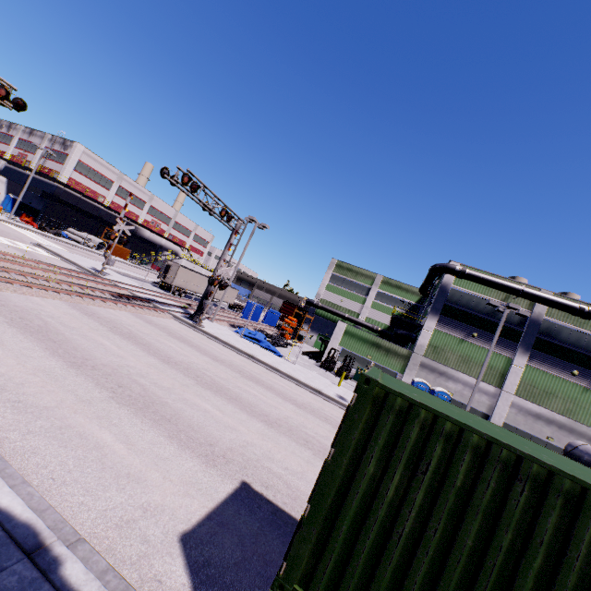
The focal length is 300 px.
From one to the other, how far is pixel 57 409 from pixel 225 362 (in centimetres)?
989

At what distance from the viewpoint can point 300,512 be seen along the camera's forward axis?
21.3 ft

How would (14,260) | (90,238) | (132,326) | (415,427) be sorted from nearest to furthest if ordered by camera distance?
(415,427) → (132,326) → (14,260) → (90,238)

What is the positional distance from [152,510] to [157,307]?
19.6m

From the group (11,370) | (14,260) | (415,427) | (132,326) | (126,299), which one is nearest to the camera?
(415,427)

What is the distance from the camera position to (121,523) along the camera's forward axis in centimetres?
444

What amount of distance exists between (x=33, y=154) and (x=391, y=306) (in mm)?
66040

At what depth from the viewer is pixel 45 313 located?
1158cm

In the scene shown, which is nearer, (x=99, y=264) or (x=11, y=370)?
(x=11, y=370)

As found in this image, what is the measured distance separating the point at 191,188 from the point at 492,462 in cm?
1812

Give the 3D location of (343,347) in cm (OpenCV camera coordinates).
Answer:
(507, 556, 3148)

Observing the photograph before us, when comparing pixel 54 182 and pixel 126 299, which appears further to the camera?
pixel 54 182

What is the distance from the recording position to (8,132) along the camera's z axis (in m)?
54.6

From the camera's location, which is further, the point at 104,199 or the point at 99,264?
the point at 104,199

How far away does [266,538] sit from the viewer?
534cm

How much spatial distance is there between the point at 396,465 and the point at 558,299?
1229 inches

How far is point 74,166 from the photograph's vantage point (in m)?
48.7

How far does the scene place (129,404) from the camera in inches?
306

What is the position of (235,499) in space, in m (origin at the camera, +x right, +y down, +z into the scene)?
(-1.23, 4.13, 5.99)

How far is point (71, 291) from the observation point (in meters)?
15.3

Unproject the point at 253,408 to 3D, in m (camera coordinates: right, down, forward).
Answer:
(-1.60, 4.30, 11.23)

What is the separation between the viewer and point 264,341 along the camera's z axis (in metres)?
26.5

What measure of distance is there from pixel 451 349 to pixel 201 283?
3244cm
